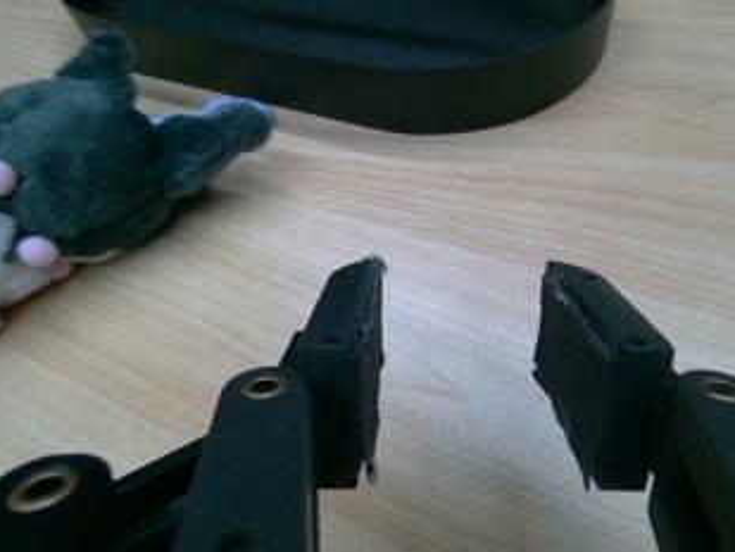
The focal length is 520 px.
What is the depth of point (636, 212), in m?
0.18
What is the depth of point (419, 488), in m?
0.13
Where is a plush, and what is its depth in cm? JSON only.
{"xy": [55, 184], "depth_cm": 15.7}
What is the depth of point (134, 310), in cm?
17.4
